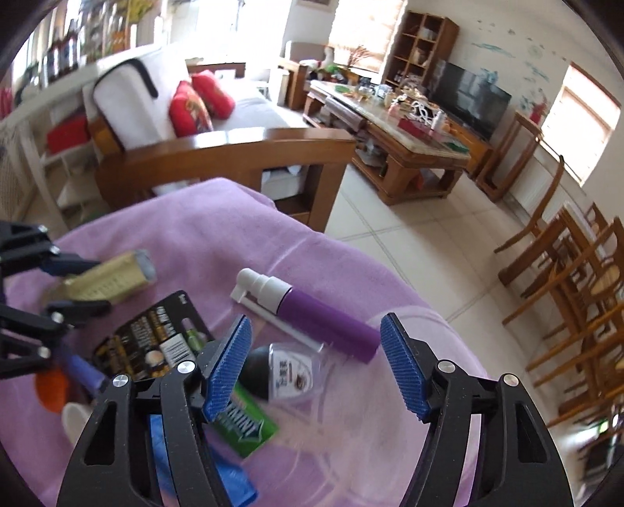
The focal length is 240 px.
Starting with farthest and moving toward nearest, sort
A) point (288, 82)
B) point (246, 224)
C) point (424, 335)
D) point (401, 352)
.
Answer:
point (288, 82) > point (246, 224) > point (424, 335) > point (401, 352)

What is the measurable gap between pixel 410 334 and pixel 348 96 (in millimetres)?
2063

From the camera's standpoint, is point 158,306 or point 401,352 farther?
point 158,306

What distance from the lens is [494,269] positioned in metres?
1.468

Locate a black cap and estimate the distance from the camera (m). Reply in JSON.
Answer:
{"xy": [259, 373], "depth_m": 0.137}

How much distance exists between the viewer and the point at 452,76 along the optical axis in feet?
7.112

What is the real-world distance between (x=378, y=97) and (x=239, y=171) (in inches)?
71.72

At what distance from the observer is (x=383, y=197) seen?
5.059 ft

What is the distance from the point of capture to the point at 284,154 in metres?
0.712

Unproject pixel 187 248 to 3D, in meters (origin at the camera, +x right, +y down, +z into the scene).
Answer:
(-0.103, -0.011, 0.181)

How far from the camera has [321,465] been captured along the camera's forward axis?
0.364 feet

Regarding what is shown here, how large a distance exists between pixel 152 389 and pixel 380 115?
1858 millimetres

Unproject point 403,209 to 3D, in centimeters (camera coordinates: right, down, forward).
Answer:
(63.9, -36.9, 158.7)

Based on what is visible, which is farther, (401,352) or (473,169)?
(473,169)

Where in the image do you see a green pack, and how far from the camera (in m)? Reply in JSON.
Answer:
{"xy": [249, 425], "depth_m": 0.109}

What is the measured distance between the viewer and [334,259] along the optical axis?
20.0cm

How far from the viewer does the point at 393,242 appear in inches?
53.77

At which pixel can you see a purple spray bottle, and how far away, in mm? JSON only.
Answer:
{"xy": [312, 312], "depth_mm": 161}

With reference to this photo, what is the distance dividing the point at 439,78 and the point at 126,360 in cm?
403.6

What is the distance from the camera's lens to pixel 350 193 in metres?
1.553
